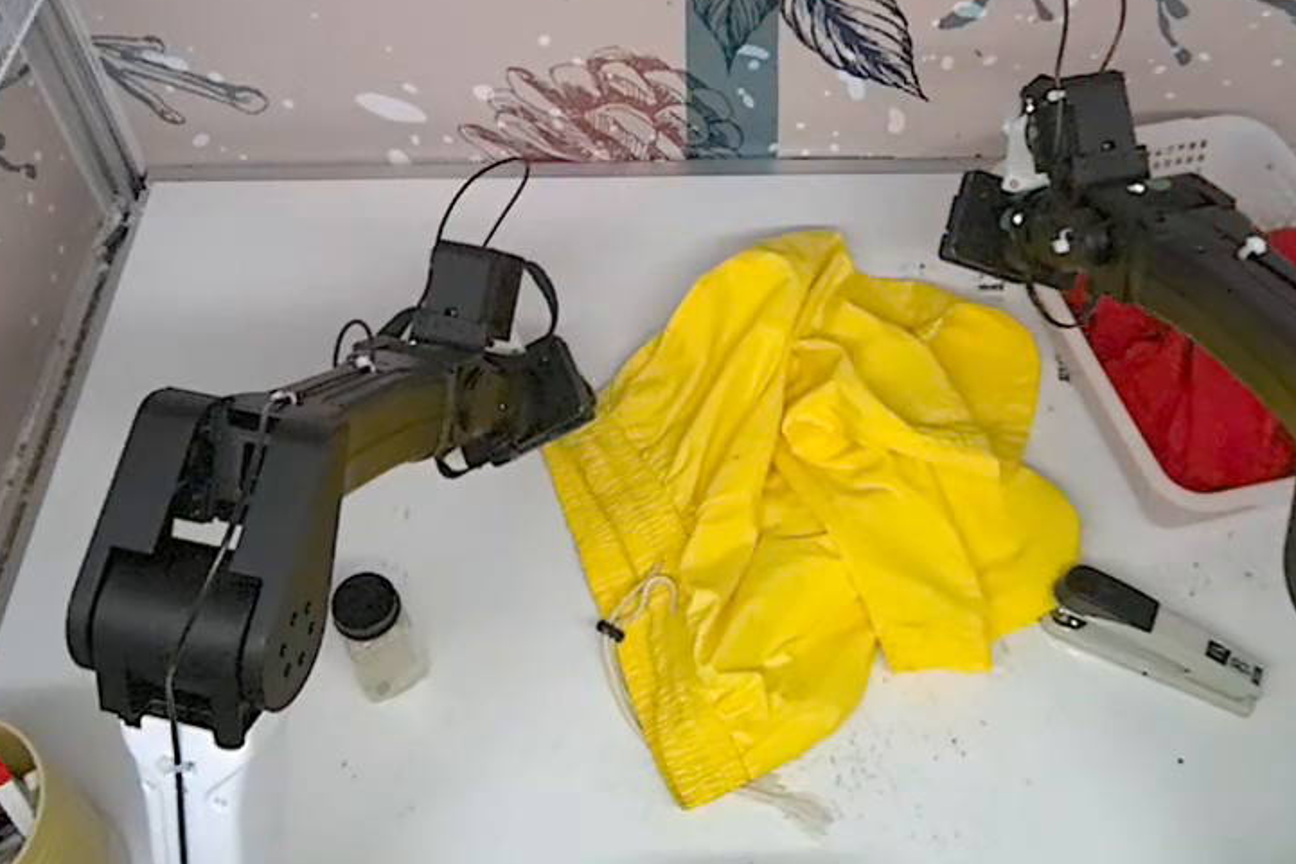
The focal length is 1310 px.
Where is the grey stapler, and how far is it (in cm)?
(1088, 606), 90.4 cm
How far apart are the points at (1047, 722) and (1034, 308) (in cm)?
28.7
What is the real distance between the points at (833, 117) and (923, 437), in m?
0.401
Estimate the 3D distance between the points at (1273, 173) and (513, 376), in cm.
67.3
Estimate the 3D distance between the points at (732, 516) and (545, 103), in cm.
47.9
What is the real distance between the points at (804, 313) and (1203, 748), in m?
0.423
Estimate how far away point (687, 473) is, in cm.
98.2
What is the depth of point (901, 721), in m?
0.896
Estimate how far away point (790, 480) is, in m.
0.982
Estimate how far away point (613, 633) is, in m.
0.921
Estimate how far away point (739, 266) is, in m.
1.078
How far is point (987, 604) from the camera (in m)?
0.919
